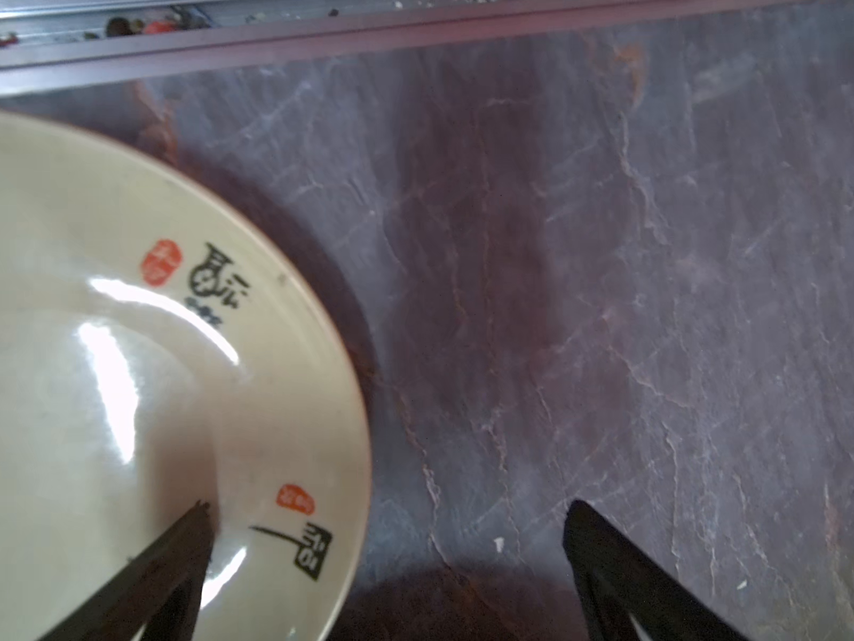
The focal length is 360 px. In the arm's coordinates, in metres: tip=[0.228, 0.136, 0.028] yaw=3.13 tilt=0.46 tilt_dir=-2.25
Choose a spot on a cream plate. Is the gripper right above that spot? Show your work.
Cream plate: pixel (116, 372)
Spot straight below the gripper: (370, 480)
Gap right in the picture ≈ -0.065 m
Gap up in the picture ≈ 0.038 m
Picture right, in the arm's axes = (cos(yaw), sin(yaw)) = (cos(3.13), sin(3.13)) = (-1.000, 0.012)
Picture up, in the arm's axes = (-sin(yaw), cos(yaw)) = (-0.012, -1.000)
Move = gap right × picture right + gap up × picture up = -0.065 × (-1.000, 0.012) + 0.038 × (-0.012, -1.000) = (0.065, -0.039) m
Goal = tip + move = (0.228, 0.136) + (0.065, -0.039) = (0.293, 0.097) m
Length of the move = √(0.065² + (-0.039)²) = 0.076 m
Lined up (within 0.02 m)? 0.076 ≥ 0.02, so no
